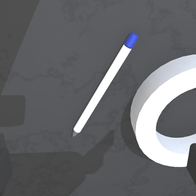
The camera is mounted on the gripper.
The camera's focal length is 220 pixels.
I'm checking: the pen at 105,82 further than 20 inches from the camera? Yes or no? No.
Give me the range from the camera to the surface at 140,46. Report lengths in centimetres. It's roughly 18.3 centimetres from the lens.
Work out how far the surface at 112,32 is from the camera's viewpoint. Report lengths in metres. 0.175 metres from the camera.
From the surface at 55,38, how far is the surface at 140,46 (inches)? Estimated: 2.7 inches.
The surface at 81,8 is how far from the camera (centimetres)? 16.5 centimetres or so.
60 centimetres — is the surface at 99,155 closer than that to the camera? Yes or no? Yes.
